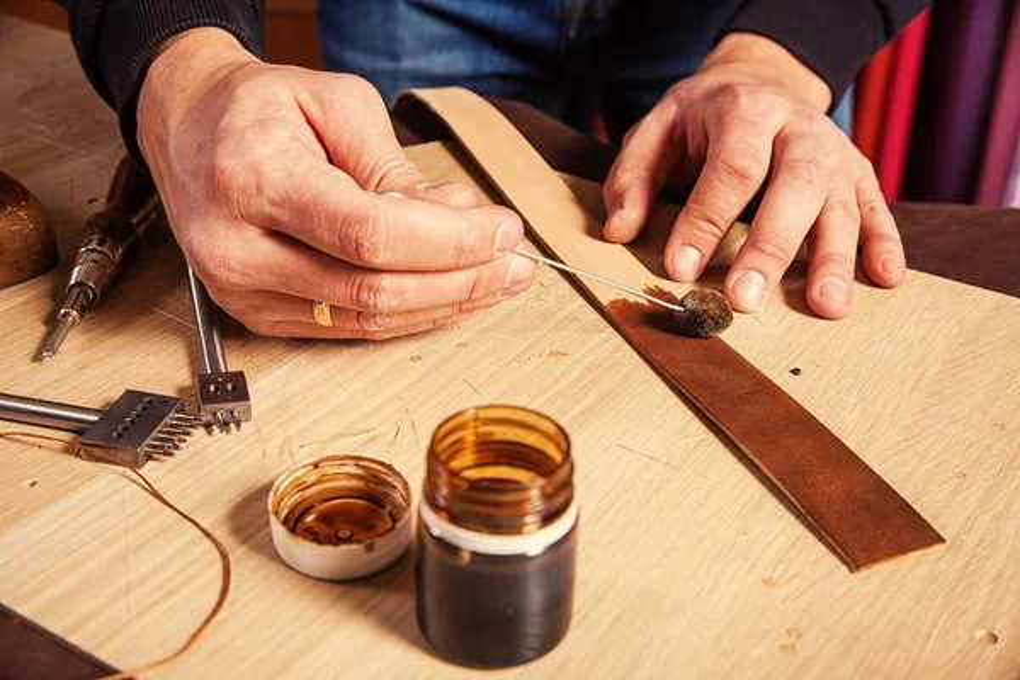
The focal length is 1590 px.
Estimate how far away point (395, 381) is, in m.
0.573
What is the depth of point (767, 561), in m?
0.498
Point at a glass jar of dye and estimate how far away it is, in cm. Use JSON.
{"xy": [497, 536], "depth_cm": 43.7}
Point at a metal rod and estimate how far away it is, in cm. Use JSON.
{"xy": [573, 269], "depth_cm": 62.5}
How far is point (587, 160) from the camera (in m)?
0.755
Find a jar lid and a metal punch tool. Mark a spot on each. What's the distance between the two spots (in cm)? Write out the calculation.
Jar lid: at (340, 517), depth ≈ 49.9 cm
Metal punch tool: at (216, 374), depth ≈ 55.5 cm
Gap across the image ≈ 6.6 cm
Depth gap = 55.5 - 49.9 = 5.6 cm
Straight-line distance = sqrt(gap across the image^2 + depth gap^2) = sqrt(6.6^2 + 5.6^2) = 8.7 cm
